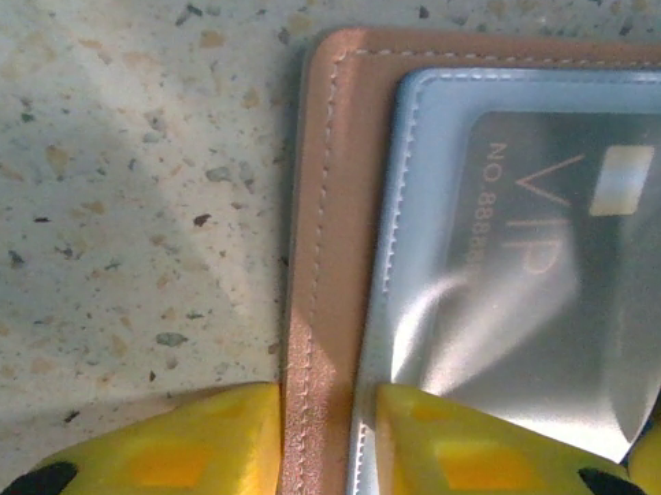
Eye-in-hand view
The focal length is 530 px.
Could you estimate how far the point at (538, 449) is from the camera in centimetres? Write numbers in words.
Answer:
Seven centimetres.
Quick check: how far is the point at (593, 330) from the point at (482, 246) in centimetres? Write numbers in words.
Answer:
Three centimetres.
What's the range from the camera to the point at (482, 246) in centimetres? Write numbers in words.
Answer:
Eight centimetres.
How far does the wallet near (325, 205) lie from the point of view of this shot in centimetres? Write numbers in words.
Answer:
Seven centimetres.
Find out if the point at (296, 332) is farther than 3 centimetres from the camera
Yes or no?
Answer:
Yes.
How far do you reckon the wallet near (325, 205) is from the point at (538, 449) in centimetres? Write numbers in words.
Answer:
Four centimetres.
